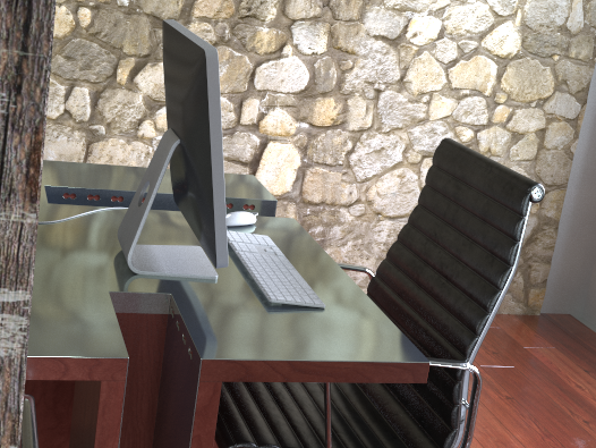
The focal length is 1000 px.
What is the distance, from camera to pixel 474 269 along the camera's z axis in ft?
7.02

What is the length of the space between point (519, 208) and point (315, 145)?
191 cm

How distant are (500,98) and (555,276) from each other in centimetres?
88

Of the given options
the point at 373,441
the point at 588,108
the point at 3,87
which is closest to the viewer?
the point at 3,87

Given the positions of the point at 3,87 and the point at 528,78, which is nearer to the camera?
the point at 3,87

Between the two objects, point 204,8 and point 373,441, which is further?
point 204,8

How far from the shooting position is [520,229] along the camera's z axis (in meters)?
2.03

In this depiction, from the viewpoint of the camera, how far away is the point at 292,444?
199cm

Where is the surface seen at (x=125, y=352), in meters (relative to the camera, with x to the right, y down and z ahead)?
(-0.29, 0.21, 1.65)

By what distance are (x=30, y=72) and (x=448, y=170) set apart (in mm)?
1710

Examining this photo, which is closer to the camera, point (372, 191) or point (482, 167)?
point (482, 167)

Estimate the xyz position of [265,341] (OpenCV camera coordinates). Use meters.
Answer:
(-0.06, 0.21, 1.78)

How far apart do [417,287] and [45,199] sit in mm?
920

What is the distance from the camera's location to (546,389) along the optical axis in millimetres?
3643

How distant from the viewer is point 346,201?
3.99 m

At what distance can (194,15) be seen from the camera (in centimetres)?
359

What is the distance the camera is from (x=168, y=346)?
76.4 inches

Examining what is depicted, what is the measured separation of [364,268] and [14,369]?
5.85ft

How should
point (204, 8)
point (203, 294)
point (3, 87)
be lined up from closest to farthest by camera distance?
1. point (3, 87)
2. point (203, 294)
3. point (204, 8)

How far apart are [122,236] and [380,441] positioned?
70 centimetres

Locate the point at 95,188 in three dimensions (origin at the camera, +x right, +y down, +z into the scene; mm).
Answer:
(-524, -91, 2589)

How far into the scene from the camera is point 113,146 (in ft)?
12.0

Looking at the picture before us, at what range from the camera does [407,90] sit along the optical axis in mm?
3922
